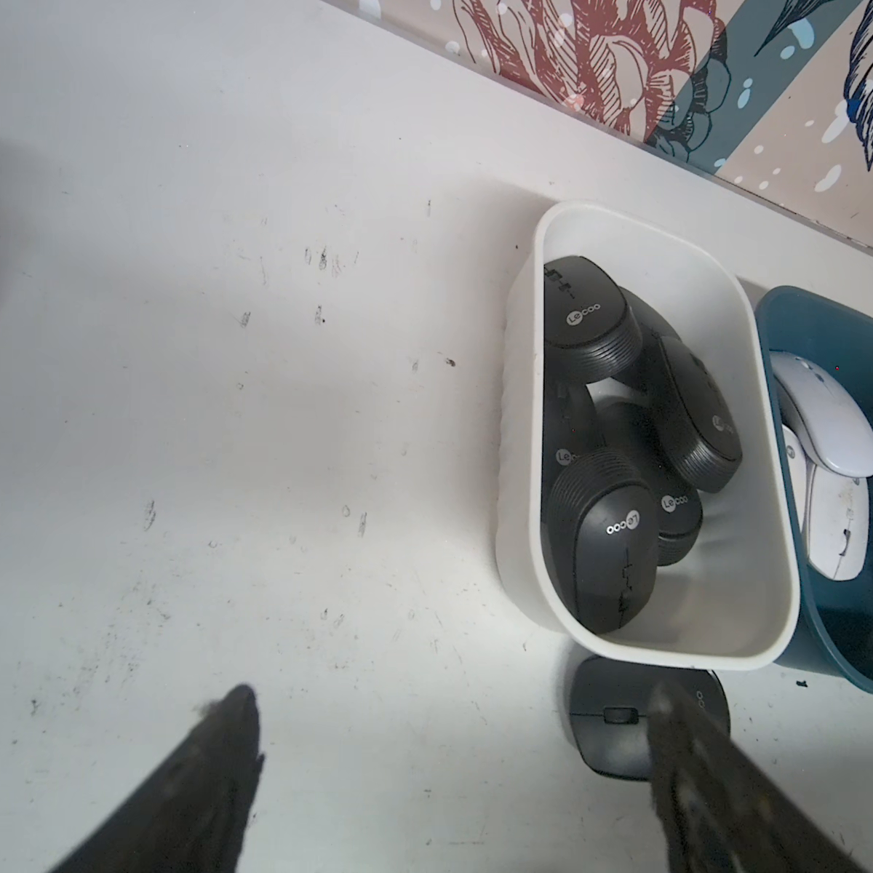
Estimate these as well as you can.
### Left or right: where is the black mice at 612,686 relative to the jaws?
right

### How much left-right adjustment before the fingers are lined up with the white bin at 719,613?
15.6 cm right

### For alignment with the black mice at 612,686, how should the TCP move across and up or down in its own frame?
8.4 cm right, 14.1 cm down

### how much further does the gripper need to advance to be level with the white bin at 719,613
14.6 cm

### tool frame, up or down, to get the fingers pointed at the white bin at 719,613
down

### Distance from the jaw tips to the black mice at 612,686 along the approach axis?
10.9 cm

